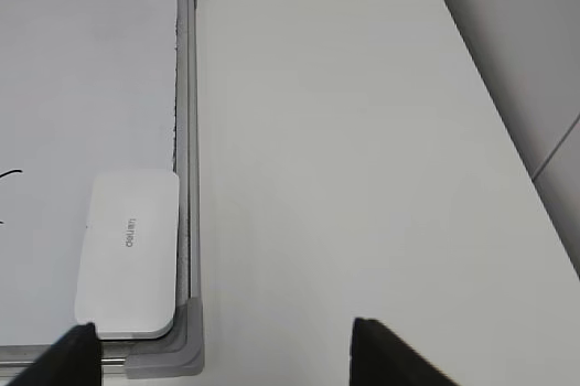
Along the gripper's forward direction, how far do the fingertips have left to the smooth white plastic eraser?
The smooth white plastic eraser is 19.3 cm ahead.
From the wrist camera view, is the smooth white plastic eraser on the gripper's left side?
Yes.
